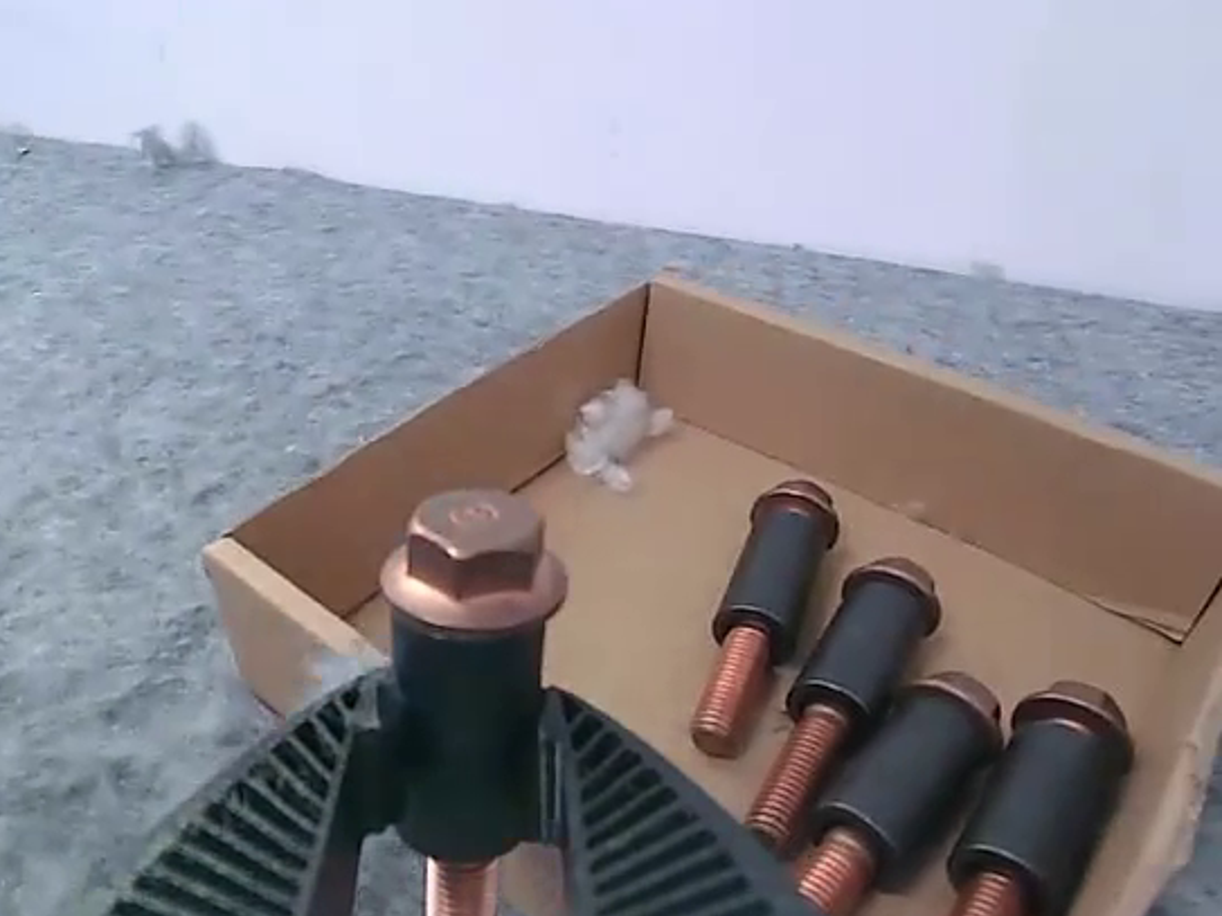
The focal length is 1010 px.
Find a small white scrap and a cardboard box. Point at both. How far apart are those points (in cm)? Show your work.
Small white scrap: at (620, 417), depth ≈ 27.2 cm
Cardboard box: at (1070, 541), depth ≈ 23.2 cm
Gap in the image plane ≈ 10.3 cm
Depth gap = 27.2 − 23.2 = 4.0 cm
Distance = √(gap in the image plane² + depth gap²) = √(10.3² + 4.0²) = 11.0 cm
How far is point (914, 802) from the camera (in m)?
0.17
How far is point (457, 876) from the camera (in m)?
0.12
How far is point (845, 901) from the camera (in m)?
0.17
